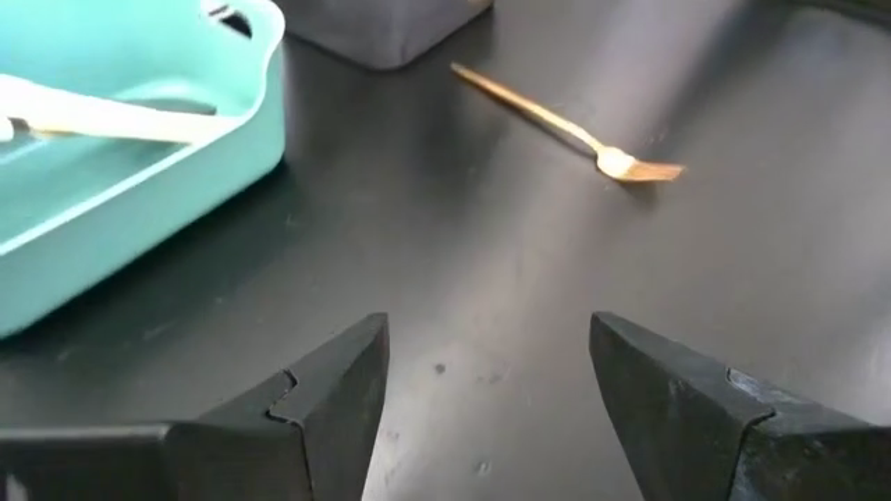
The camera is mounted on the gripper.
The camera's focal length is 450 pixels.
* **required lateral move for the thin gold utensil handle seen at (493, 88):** Right
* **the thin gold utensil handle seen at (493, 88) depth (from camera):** 33.4 cm
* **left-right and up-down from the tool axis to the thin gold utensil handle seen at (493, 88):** 2.1 cm right / 5.7 cm up
